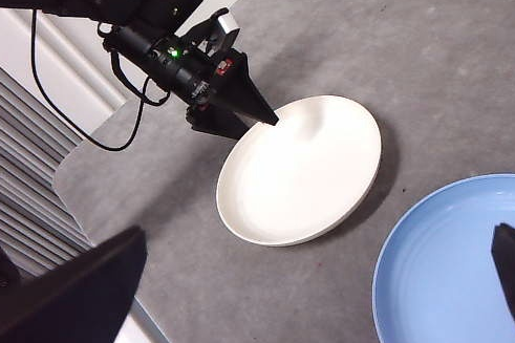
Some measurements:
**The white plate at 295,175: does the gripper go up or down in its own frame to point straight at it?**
Move down.

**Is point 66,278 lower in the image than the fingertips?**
Yep.

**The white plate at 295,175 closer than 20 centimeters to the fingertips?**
nope

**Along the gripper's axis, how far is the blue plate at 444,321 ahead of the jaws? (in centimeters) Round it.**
Around 19 centimeters to go.

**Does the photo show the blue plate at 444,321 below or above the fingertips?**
The blue plate at 444,321 appears below the fingertips in the photo.

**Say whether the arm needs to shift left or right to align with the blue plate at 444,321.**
I'm going with right.

